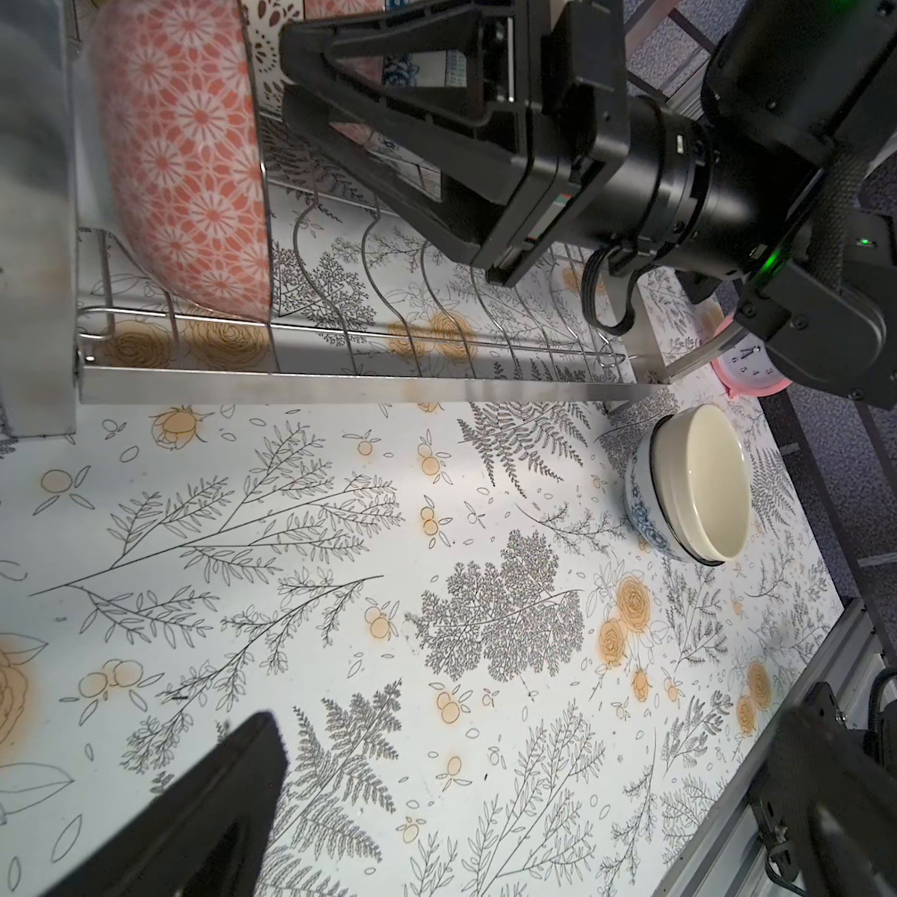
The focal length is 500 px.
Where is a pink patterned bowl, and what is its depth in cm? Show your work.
Location: (187, 154)
Edge pixels: (108, 172), (259, 151)
Size in pixels = √((259 - 108)² + (172 - 151)²) = 152 px
Real size ≈ 4.7 cm
Depth = focal length × real size / size in pixels = 500 × 4.7 / 152 = 15.5 cm
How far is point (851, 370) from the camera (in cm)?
21.0
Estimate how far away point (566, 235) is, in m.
0.201
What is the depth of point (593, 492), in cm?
41.0
